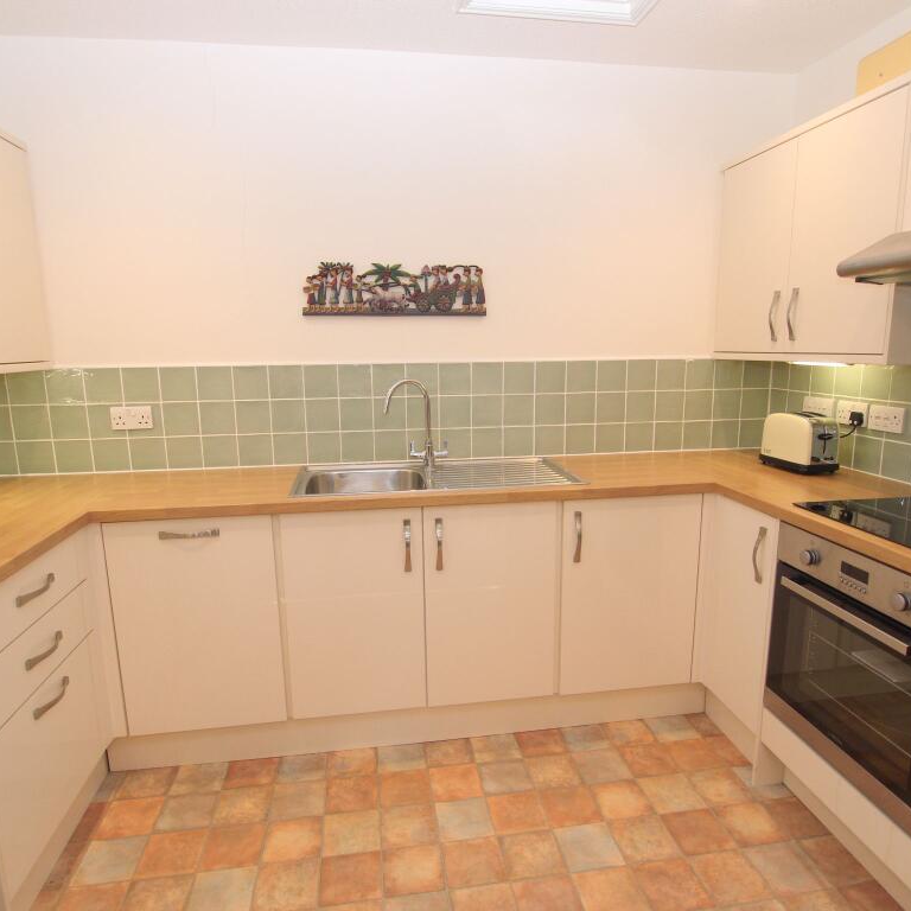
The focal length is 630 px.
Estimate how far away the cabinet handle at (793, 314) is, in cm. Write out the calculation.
Endpoints: (793, 288), (790, 341)
True span ≈ 18.4 cm
Span in pixels = √((793 − 790)² + (341 − 288)²) = 53 px
Distance = focal length × true span / span in pixels = 630 × 18.4 / 53 = 218.7 cm
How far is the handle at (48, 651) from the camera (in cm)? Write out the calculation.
Endpoints: (26, 670), (63, 634)
True span ≈ 13.4 cm
Span in pixels = √((63 − 26)² + (670 − 634)²) = 52 px
Distance = focal length × true span / span in pixels = 630 × 13.4 / 52 = 162.3 cm
